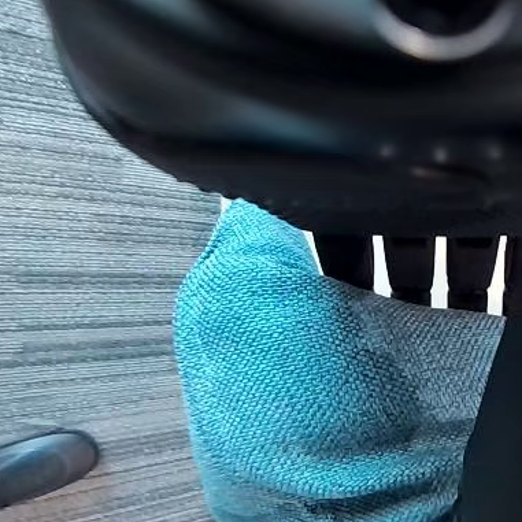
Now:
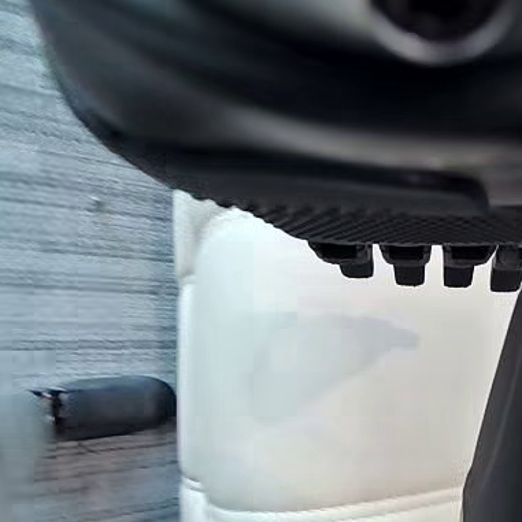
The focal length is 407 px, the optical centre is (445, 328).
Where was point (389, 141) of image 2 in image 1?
moved
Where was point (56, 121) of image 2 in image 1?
out of view
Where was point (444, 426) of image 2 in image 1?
hidden
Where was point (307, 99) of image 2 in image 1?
on the gripper
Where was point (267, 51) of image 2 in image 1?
on the gripper
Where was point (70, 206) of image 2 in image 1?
out of view
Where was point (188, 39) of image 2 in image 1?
on the gripper
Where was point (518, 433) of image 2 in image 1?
on the gripper
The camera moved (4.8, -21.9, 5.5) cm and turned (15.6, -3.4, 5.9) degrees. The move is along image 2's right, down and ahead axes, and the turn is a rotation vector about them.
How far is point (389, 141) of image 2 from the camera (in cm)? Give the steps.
In image 1: it moved, so can't triangulate
Depth by eye ≈ 4.5 cm
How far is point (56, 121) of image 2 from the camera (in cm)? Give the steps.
In image 1: out of view, so can't triangulate
Depth by eye ≈ 50.2 cm
